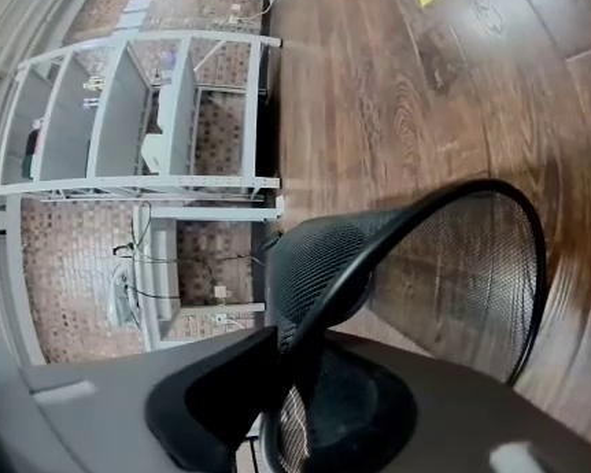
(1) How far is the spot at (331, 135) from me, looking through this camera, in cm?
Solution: 47.6
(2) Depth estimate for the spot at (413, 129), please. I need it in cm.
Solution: 24.2
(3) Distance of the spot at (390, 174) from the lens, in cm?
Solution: 29.9
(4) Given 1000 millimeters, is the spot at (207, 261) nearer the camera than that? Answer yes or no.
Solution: no
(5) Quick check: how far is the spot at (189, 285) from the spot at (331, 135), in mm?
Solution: 1458
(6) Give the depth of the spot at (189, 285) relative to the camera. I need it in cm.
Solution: 145.1
